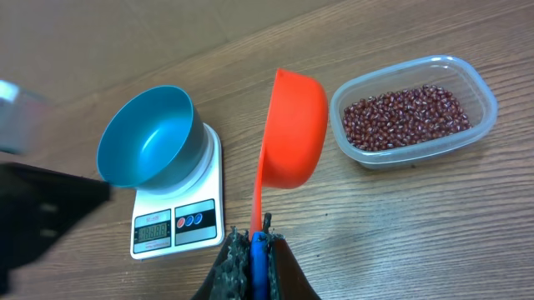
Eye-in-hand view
- If a hook dragged the white scale seen at (177, 216) horizontally until it reached the nearer side edge of the picture, would it move right or left?
= left
- Which way should the white scale seen at (177, 216) slide to get farther from the centre of the photo, right or left?
= left
